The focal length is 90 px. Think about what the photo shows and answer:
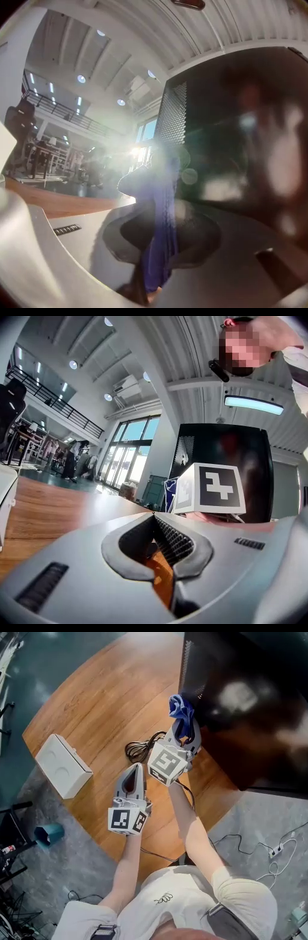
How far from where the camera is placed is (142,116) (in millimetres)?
6143

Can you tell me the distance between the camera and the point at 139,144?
18.792ft

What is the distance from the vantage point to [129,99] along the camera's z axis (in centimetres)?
533.8

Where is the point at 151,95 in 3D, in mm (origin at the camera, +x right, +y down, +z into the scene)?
(-194, -3568, 5003)

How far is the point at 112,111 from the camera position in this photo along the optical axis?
605.1 cm

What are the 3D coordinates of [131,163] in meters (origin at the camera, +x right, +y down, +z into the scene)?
(-1.451, 0.632, 5.776)

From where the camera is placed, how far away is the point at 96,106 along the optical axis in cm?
531.1

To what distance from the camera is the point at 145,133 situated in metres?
5.807

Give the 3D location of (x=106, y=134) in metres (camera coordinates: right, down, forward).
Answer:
(-3.395, -1.375, 6.081)

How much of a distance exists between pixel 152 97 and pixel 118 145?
13.769 feet

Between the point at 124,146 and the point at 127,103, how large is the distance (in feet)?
10.055

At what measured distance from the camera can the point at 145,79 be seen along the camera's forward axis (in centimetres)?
410.1

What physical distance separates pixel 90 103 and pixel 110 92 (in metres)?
1.588

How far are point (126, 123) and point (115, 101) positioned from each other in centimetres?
183.2

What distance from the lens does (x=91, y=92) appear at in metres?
4.865

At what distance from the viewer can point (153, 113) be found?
18.181 ft
